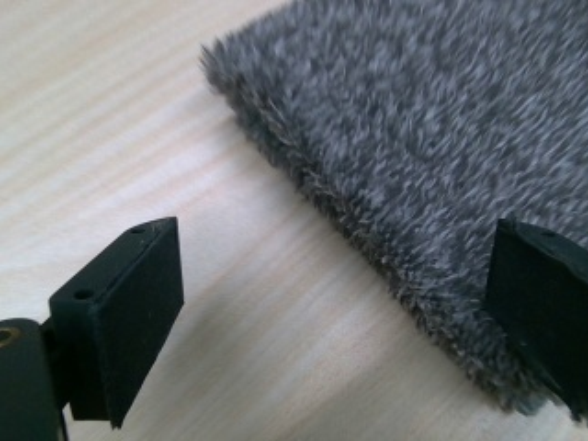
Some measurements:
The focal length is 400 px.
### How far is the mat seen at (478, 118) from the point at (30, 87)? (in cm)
15.2 cm

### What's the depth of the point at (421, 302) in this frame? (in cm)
10.6 cm

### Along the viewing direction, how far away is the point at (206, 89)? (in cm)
14.2 cm

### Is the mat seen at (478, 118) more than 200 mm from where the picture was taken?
no

